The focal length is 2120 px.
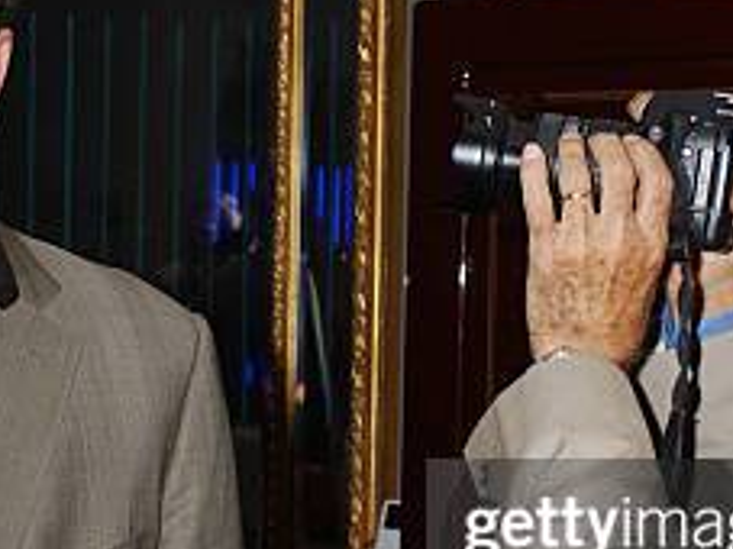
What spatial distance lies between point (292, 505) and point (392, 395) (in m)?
0.23

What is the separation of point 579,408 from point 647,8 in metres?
1.22

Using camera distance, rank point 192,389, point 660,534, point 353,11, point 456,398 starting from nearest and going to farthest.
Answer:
point 660,534
point 192,389
point 456,398
point 353,11

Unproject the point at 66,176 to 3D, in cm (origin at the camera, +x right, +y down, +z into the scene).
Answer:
(-49, -16, 347)

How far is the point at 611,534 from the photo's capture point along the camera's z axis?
133 cm

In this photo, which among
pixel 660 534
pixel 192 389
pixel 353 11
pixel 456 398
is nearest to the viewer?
pixel 660 534

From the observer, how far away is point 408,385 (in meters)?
2.67

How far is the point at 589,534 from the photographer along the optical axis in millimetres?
1336

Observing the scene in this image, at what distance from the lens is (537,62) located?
260 cm

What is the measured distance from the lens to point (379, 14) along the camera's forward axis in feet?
10.5

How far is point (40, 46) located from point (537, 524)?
230cm

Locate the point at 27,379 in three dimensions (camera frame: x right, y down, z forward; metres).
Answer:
(-0.26, 0.08, 1.61)

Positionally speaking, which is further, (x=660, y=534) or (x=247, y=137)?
(x=247, y=137)

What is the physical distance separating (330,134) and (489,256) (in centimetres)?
68

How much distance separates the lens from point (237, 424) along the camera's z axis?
3280mm

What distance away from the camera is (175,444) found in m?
1.68

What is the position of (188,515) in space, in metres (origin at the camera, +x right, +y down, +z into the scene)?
(-0.14, 0.19, 1.66)

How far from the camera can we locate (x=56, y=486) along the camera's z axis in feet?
5.17

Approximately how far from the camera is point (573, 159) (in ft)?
4.87

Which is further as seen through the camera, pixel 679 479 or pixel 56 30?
pixel 56 30

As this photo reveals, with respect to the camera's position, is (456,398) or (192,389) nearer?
(192,389)

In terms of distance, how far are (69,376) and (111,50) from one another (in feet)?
6.15

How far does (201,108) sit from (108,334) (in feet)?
5.59
